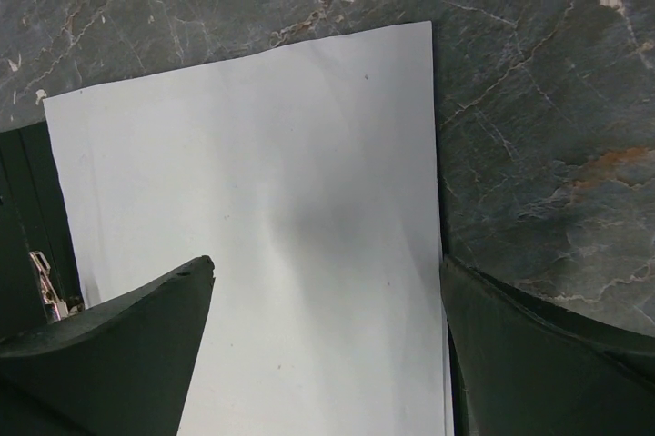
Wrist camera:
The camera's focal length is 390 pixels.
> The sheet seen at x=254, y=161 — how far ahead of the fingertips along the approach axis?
Still 0.051 m.
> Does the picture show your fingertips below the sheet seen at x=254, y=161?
Yes.
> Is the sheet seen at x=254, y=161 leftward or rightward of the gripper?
For the sheet seen at x=254, y=161, it's left.
